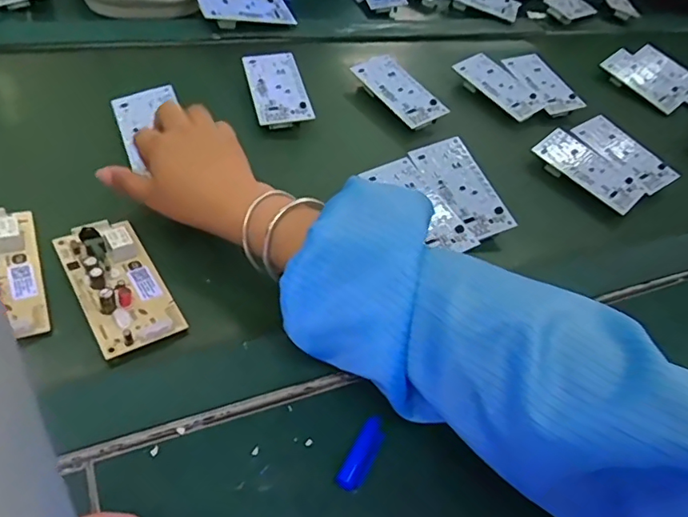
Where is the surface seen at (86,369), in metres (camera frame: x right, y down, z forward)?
(-0.161, 0.069, 0.328)

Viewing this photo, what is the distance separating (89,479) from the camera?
294 mm

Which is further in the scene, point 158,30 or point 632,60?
point 632,60

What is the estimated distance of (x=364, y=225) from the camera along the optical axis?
309 millimetres

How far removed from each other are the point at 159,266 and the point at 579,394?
29.5 cm

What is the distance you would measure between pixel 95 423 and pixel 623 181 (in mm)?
538

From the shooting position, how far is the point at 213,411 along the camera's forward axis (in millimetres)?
328

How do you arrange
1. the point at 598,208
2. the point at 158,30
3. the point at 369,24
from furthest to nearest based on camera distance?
the point at 369,24 > the point at 158,30 > the point at 598,208

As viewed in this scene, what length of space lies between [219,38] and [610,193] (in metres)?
0.463

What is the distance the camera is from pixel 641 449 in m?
0.229

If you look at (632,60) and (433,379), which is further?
(632,60)

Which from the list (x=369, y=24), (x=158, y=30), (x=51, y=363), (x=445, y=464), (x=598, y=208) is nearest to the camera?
(x=51, y=363)

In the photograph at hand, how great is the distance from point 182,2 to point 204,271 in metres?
0.382

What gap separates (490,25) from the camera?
785mm

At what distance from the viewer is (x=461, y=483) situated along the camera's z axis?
1.222 feet

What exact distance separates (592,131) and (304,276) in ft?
1.483

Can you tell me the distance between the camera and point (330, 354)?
0.333 m

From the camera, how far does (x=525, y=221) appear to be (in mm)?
559

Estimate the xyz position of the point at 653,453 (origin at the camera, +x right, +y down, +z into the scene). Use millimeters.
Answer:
(133, 84, 225)

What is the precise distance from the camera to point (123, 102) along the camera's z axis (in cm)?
48.4

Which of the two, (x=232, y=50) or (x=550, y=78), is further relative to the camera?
(x=550, y=78)

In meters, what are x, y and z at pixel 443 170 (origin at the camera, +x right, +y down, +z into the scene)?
(0.095, -0.084, 0.502)

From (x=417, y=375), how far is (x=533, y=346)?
0.241 ft
